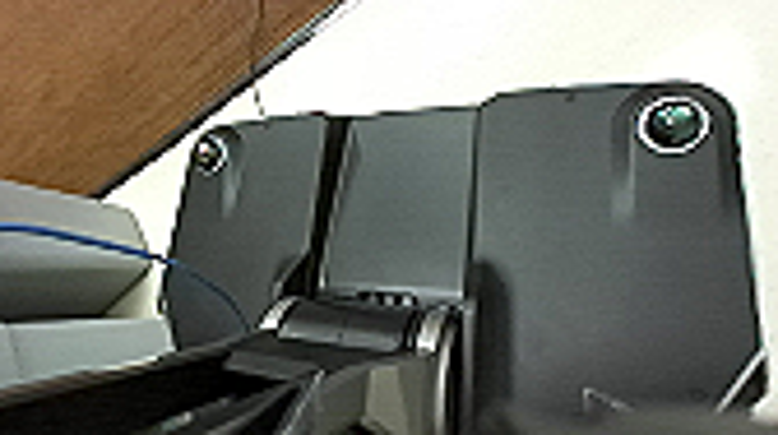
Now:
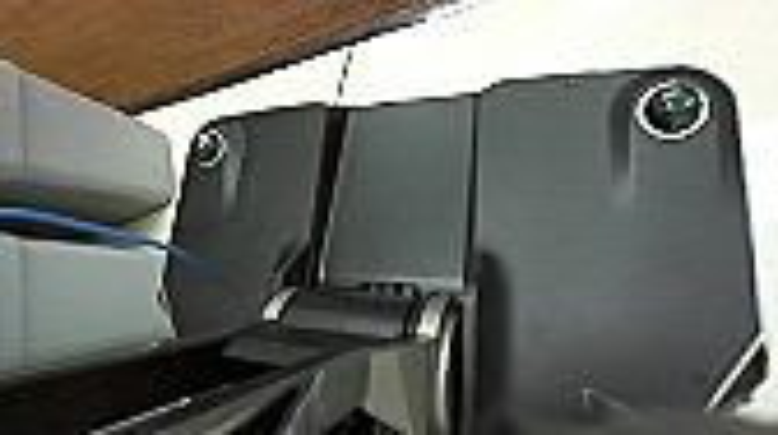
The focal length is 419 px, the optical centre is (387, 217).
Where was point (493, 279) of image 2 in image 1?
[486, 286]
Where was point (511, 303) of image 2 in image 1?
[510, 302]
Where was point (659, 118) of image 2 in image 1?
moved
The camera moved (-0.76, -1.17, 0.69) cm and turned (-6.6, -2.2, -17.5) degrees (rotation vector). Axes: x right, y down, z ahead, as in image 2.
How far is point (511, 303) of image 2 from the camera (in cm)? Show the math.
In image 1: (510, 302)
Lens distortion: small
Without the rotation = (510, 302) rotated by (6.6, 2.2, 17.5) degrees = (501, 289)
Parallax in y = 289 - 303 = -14 px
Pixels from centre = 289 - 217 = 72 px
Depth = (focal length × move down - pixels from centre × move ahead) / parallax = (419 × (-1.17) - 72 × 0.69) / (-14) = (-490.23 - 49.68) / (-14) = -539.91 / (-14) = 38.6 cm
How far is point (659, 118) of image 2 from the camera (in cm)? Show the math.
In image 1: it moved, so can't triangulate
Depth ≈ 38.1 cm
